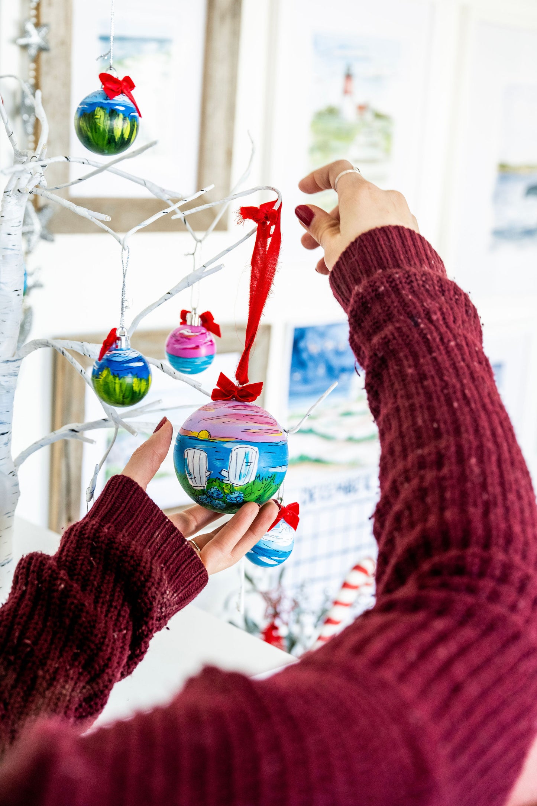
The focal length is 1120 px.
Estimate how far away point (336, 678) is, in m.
0.529
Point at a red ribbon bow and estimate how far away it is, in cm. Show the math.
Position in the image: (256, 289)
Edges: (238, 398), (270, 202)
Size in the image = √((270 − 238)² + (398 − 202)²) = 199 px
Actual size ≈ 14.5 cm
Distance from the camera = focal length × actual size / size in the image = 1120 × 14.5 / 199 = 81.6 cm
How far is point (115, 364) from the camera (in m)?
0.830
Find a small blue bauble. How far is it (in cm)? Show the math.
Position in the image: (106, 122)
Edges: (76, 109), (135, 136)
Size in the image = √((135 − 76)² + (136 − 109)²) = 65 px
Actual size ≈ 4.9 cm
Distance from the camera = focal length × actual size / size in the image = 1120 × 4.9 / 65 = 84.4 cm
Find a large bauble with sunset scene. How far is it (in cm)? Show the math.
Position in the image: (230, 455)
Edges: (175, 467), (287, 442)
Size in the image = √((287 − 175)² + (467 − 442)²) = 115 px
Actual size ≈ 8.1 cm
Distance from the camera = focal length × actual size / size in the image = 1120 × 8.1 / 115 = 78.9 cm
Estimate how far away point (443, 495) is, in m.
0.594
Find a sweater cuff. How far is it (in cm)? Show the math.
Position in the image: (151, 535)
Edges: (105, 485), (200, 590)
Size in the image = √((200 − 105)² + (590 − 485)²) = 142 px
Actual size ≈ 9.1 cm
Distance from the camera = focal length × actual size / size in the image = 1120 × 9.1 / 142 = 71.8 cm
